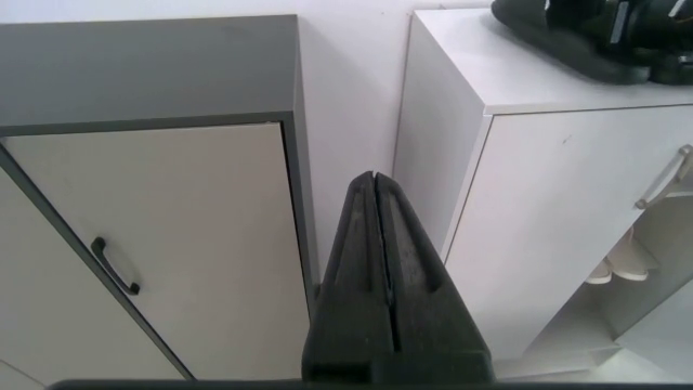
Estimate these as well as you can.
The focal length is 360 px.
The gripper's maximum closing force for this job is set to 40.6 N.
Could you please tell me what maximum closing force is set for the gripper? The maximum closing force is set to 40.6 N.
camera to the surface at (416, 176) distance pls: ~19.8 inches
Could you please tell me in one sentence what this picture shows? It shows a robot or hand-held gripper's dark jaws pointing toward a white wall, with a grey-framed cabinet on the left and a white cabinet on the right.
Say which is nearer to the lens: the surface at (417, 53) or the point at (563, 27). The point at (563, 27)
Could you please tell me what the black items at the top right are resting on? On top of the white cabinet
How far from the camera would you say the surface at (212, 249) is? ~15.1 inches
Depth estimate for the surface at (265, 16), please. ~17.6 inches
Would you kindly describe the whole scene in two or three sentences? Two cabinets stand against a white wall with a gap between them, one with a grey top and frame and the other white. Black items rest on top of the white cabinet, and pale footwear sits on a shelf at the right. The closed dark jaws of a gripper reach in from the bottom of the view.
